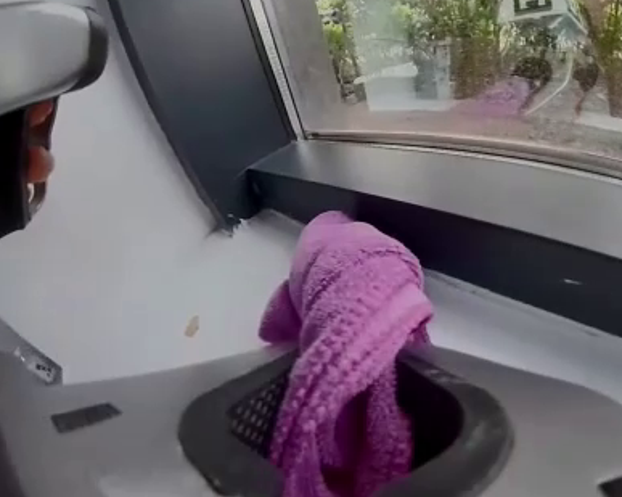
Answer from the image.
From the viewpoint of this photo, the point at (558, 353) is 8.0 cm away.
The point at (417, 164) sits 14.3 cm from the camera.
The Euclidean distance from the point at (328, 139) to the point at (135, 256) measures 23.6 cm.
